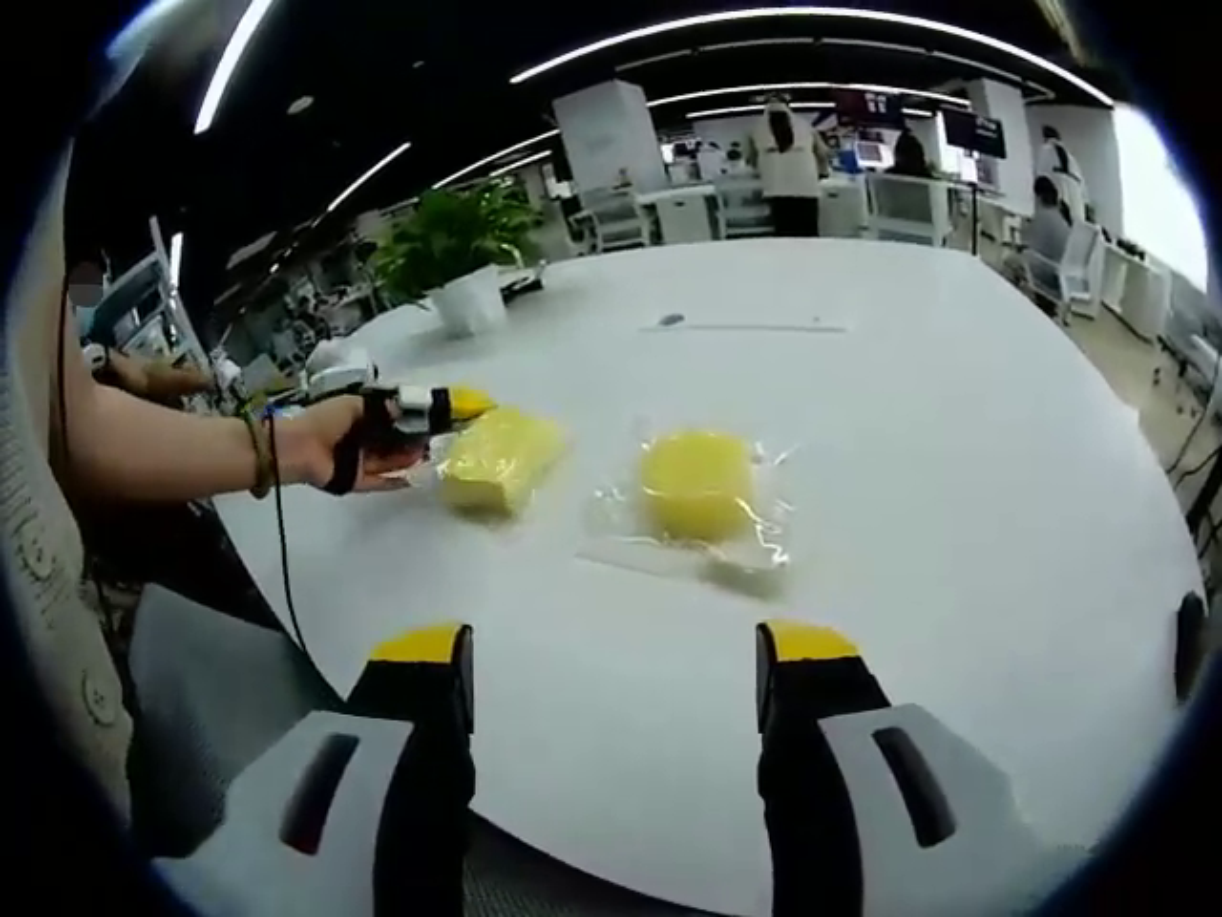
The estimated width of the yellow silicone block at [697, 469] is 7 centimetres.
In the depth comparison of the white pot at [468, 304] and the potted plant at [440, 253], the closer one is the potted plant.
